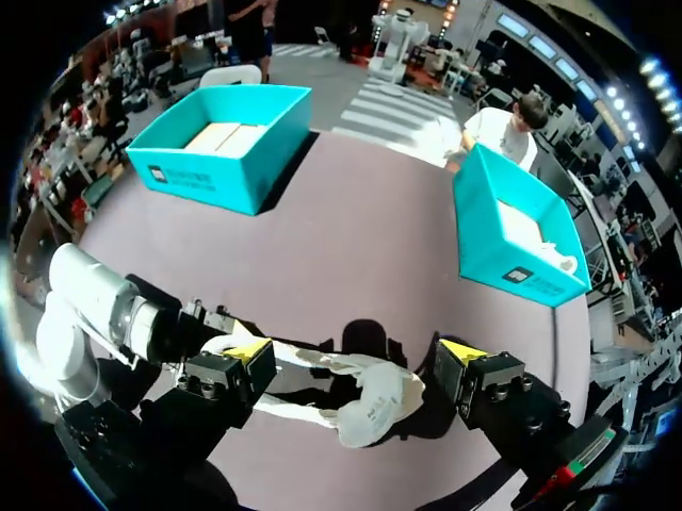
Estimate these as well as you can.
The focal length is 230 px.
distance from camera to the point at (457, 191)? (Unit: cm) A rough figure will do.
50
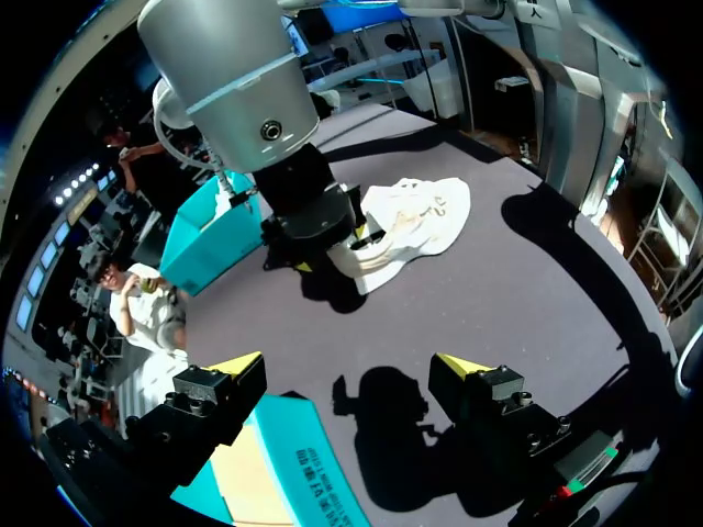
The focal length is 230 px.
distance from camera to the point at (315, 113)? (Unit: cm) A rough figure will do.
17
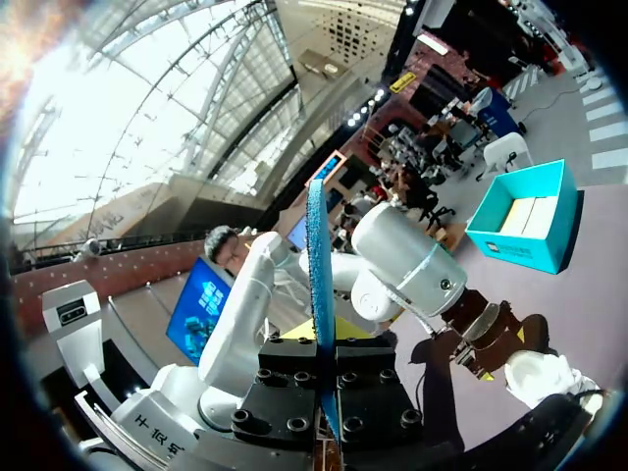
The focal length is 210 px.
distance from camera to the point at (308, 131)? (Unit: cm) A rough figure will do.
600
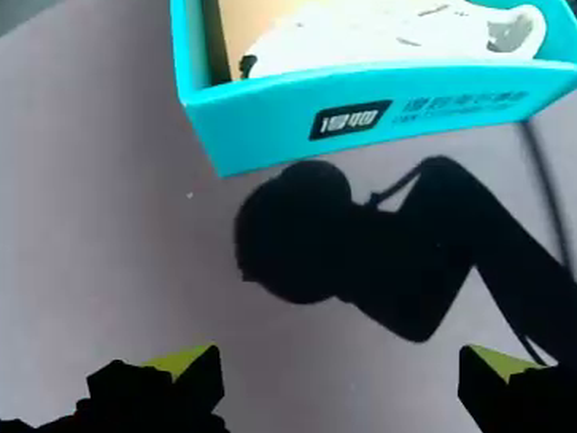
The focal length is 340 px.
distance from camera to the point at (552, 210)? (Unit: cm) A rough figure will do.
31
